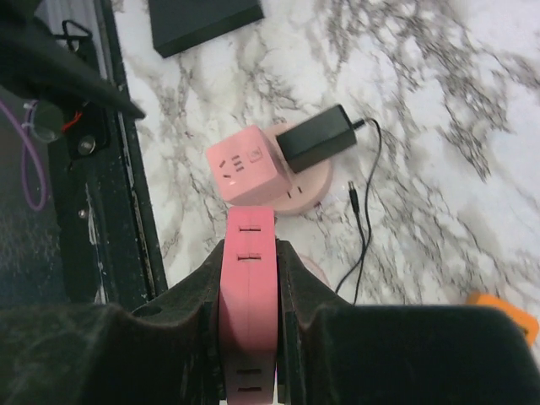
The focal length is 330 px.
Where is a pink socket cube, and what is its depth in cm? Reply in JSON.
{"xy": [248, 170], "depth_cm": 31.2}
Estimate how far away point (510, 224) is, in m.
0.32
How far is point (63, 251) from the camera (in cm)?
46.7
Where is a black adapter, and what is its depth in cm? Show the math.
Position in the image: (315, 139)
Endpoints: (283, 156), (350, 122)
Span in the image = √((350 − 283)² + (156 − 122)²) = 75 px
Actual span ≈ 7.0 cm
Distance from the camera = focal length × actual span / span in the image = 330 × 7.0 / 75 = 30.8 cm
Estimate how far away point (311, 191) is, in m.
0.35
